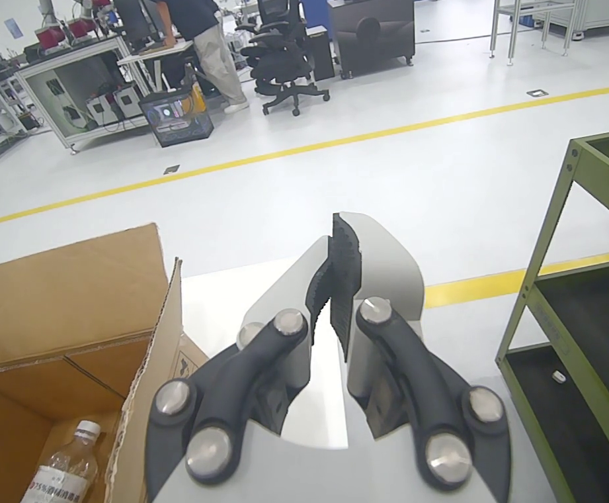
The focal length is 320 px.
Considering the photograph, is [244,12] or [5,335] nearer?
[5,335]

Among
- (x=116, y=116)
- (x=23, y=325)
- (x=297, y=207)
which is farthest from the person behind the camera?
(x=116, y=116)

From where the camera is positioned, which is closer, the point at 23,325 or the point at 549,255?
the point at 23,325

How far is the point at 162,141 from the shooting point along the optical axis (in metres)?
2.93

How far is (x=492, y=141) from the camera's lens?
1789 millimetres

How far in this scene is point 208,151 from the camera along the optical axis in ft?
8.63

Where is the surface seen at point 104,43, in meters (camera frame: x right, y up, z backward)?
(-1.815, 1.859, -2.821)

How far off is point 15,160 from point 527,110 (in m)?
5.25

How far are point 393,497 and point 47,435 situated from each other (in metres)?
0.65

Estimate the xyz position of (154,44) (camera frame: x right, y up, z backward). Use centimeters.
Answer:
(-138.3, 187.5, -285.8)

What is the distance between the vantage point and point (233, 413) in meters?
0.07

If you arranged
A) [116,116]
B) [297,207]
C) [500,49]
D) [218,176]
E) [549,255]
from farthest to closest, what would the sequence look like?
[116,116] > [500,49] > [218,176] > [297,207] > [549,255]

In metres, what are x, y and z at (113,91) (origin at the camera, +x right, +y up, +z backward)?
(-1.884, 1.552, -3.131)

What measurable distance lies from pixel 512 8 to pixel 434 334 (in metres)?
2.79

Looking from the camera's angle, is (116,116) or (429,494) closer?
(429,494)

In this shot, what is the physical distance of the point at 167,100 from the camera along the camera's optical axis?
8.981 feet

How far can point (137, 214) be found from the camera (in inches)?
86.36

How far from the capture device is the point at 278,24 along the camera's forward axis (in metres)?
2.39

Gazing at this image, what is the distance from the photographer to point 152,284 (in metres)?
0.36

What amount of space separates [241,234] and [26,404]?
131.3 cm

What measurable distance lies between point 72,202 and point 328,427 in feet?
9.56

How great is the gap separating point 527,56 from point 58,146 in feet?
16.48

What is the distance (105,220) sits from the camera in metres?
2.23
